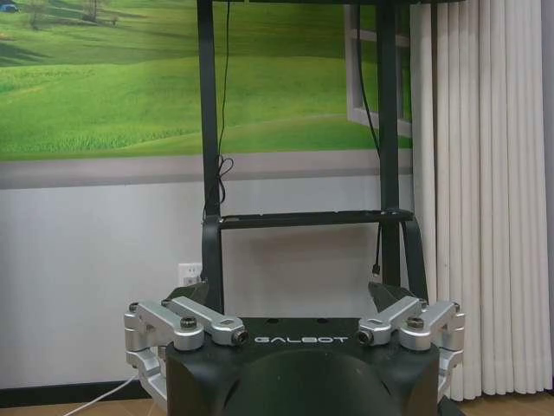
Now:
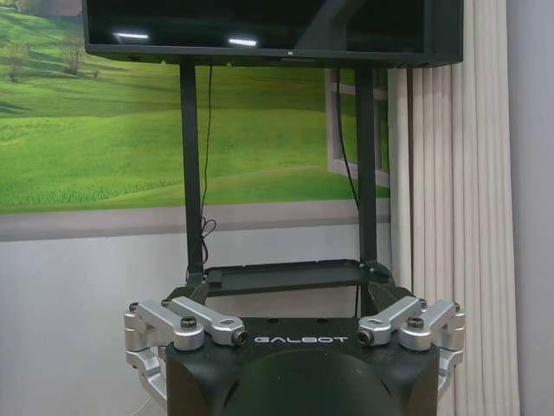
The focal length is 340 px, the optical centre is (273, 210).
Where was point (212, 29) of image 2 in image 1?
out of view
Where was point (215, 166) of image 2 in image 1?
[232, 114]
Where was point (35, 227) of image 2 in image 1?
[54, 174]
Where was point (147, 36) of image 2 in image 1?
out of view
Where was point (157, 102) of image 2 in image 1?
[175, 49]
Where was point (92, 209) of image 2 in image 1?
[110, 157]
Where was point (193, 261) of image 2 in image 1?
[209, 200]
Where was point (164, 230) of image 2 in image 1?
[181, 179]
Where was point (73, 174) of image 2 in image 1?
[91, 122]
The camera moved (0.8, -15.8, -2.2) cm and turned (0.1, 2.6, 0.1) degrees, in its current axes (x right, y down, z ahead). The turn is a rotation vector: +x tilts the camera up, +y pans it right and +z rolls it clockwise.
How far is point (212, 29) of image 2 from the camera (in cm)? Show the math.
Match in image 1: out of view, so can't triangulate
Estimated depth ~ 81.2 cm
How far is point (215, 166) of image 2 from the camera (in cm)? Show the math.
Match in image 1: (232, 114)
Lens distortion: small
With the camera's turn undone = (232, 114) rotated by (-0.1, -2.6, -0.1) degrees = (216, 114)
Disparity in y = 114 - 166 = -52 px
Pixels from centre = 114 - 210 = -96 px
Depth = (focal length * move down - pixels from centre * move ahead) / disparity = (340 * (-15.8) - (-96) * (-2.2)) / (-52) = (-5372 - 211.2) / (-52) = -5583.2 / (-52) = 107.4 cm
